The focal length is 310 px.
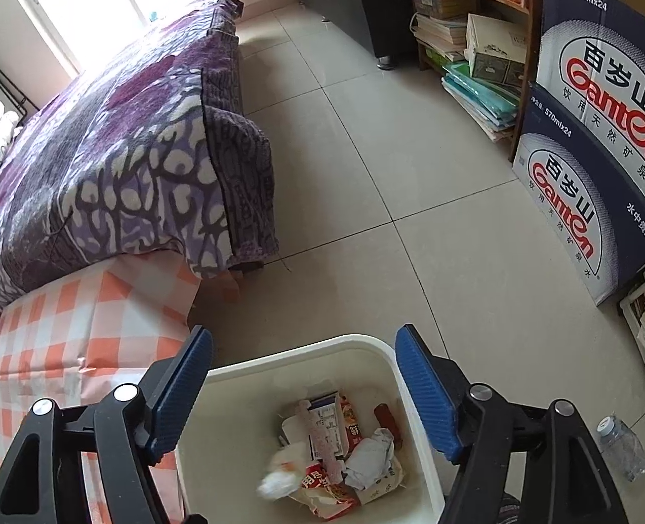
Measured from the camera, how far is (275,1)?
1.596 m

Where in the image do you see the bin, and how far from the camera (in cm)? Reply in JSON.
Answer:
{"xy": [356, 341], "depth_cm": 25.4}

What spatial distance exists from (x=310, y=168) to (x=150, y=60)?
50.6 centimetres

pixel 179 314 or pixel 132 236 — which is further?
pixel 179 314

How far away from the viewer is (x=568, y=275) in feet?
1.530

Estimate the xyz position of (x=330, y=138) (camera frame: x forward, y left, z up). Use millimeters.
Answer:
(781, -23, 324)

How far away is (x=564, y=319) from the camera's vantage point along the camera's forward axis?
437 mm

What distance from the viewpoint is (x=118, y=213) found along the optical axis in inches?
14.73

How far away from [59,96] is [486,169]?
1.912 meters

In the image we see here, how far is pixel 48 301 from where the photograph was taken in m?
0.382

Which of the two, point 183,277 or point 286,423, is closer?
point 286,423

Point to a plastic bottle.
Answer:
(622, 445)

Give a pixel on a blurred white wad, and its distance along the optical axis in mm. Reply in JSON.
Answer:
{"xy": [278, 478], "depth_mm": 338}

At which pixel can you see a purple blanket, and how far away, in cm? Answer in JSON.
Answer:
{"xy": [113, 164], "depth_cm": 35.2}

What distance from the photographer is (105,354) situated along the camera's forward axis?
31.3 cm

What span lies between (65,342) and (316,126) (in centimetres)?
79.0

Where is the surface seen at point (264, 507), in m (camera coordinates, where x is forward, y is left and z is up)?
(0.300, 0.068, -0.311)

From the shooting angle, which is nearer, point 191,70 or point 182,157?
point 182,157

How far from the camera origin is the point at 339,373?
28.3 cm

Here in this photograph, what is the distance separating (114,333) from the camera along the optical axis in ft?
1.080

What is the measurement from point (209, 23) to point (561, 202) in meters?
0.964
